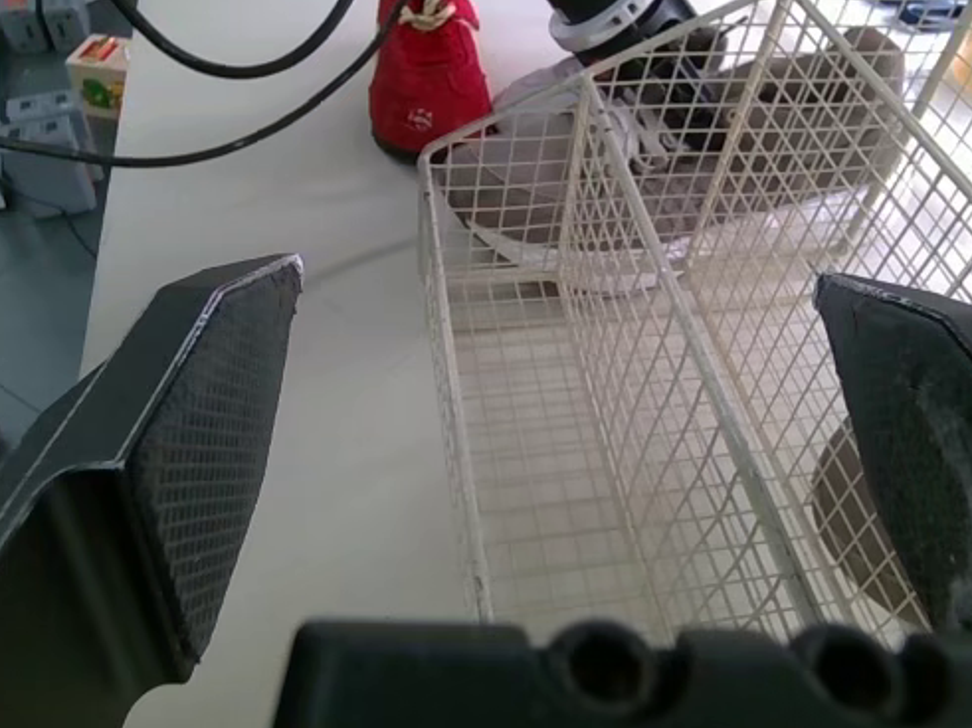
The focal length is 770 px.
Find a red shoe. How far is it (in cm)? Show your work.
Location: (428, 90)
Endpoints: (376, 70), (478, 53)
Span in pixels = √((478 - 376)² + (70 - 53)²) = 103 px
Actual span ≈ 6.2 cm
Depth = focal length · actual span / span in pixels = 770 · 6.2 / 103 = 46.3 cm
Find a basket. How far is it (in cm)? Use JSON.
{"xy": [571, 359], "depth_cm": 37.4}
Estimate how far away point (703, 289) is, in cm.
39.2
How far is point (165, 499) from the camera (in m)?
0.064
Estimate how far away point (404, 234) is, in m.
0.422
